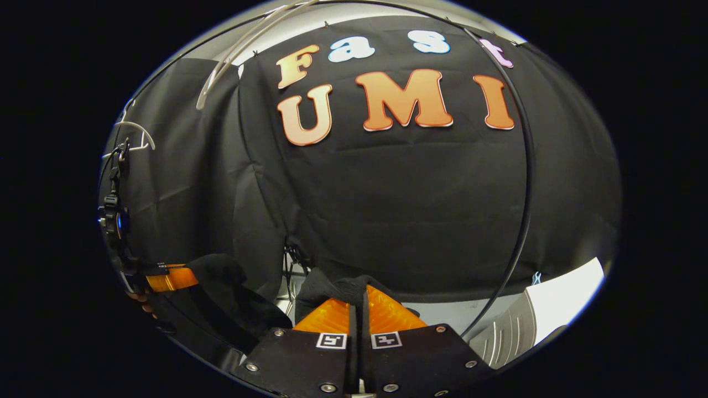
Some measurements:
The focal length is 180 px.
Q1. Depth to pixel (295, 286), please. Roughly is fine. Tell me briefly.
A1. 124 centimeters.

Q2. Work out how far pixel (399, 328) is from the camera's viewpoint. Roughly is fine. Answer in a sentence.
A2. It's about 7 centimeters away.

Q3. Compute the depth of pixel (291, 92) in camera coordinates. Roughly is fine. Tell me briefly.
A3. Maybe 73 centimeters.

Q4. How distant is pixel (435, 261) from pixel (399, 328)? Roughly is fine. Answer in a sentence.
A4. I'd say 94 centimeters.

